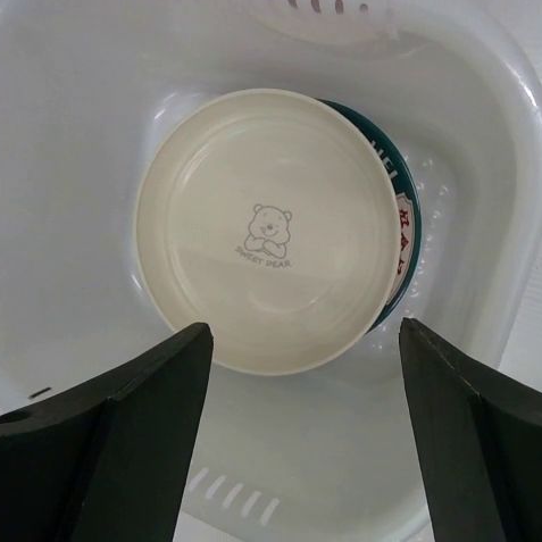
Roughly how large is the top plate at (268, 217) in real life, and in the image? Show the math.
Real size: about 19.3 cm
Opposite edges: (268, 90), (268, 374)
Size in pixels = 374 - 90 = 284 px
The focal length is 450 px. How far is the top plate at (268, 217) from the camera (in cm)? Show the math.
Distance from the camera = focal length * real size / size in pixels = 450 * 19.3 / 284 = 30.6 cm
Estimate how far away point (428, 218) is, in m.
0.33
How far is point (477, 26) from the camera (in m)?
0.18
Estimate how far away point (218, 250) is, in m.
0.34
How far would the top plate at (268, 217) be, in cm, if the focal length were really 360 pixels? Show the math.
Distance from the camera = focal length * real size / size in pixels = 360 * 19.3 / 284 = 24.5 cm
